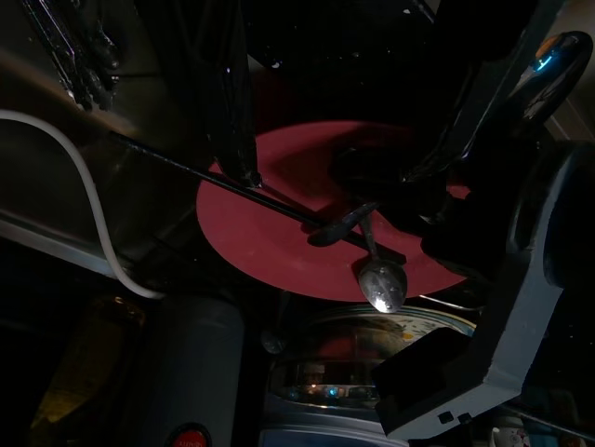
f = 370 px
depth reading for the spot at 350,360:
34.6 cm.
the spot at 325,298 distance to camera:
35.8 cm.
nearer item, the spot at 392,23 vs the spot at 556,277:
The spot at 556,277.
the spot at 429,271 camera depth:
31.9 cm.
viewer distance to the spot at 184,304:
42.6 cm.
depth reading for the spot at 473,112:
7.5 cm.
